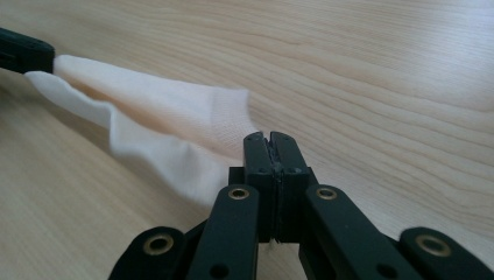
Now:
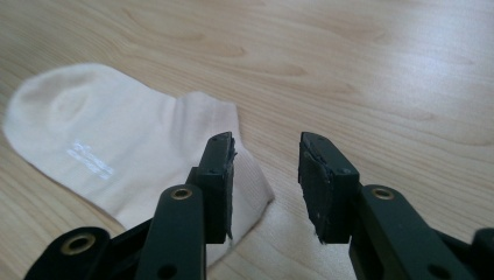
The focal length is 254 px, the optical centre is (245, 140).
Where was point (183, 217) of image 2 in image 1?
on the gripper
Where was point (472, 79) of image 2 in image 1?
out of view
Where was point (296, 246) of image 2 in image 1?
[348, 71]
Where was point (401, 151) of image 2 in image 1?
[425, 16]
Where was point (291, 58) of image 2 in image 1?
out of view
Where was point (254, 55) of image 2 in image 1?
out of view
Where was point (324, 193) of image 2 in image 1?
on the gripper
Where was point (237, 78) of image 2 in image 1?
out of view
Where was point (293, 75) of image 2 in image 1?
out of view
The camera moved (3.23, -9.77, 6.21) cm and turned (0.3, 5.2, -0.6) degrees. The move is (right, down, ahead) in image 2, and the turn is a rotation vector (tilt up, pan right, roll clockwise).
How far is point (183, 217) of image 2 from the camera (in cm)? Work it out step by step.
Same point in image 1: it moves with the camera, so can't triangulate
Depth by eye ≈ 6.4 cm
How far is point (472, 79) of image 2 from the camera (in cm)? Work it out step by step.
Same point in image 1: out of view, so can't triangulate
Depth by eye ≈ 16.0 cm
